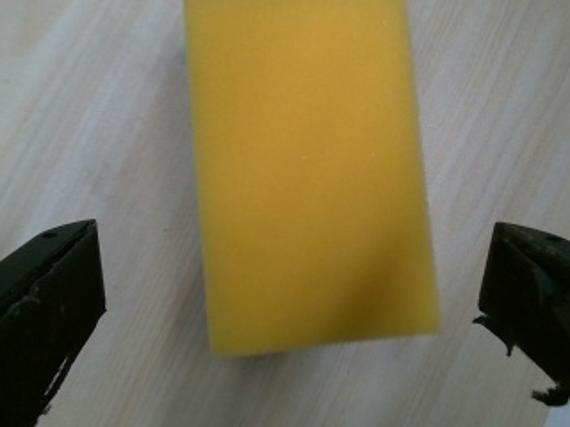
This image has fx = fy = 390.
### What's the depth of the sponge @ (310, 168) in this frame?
10.8 centimeters.

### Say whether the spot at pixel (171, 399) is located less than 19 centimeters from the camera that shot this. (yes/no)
Yes.

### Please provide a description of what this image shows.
A yellow rectangular block resembling a sponge rests on a pale surface between two dark gripper fingers.

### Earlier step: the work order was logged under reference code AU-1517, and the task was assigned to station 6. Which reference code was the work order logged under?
AU-1517

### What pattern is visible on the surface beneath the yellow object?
Streaked wood grain

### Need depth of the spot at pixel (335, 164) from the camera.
10.9 centimeters.

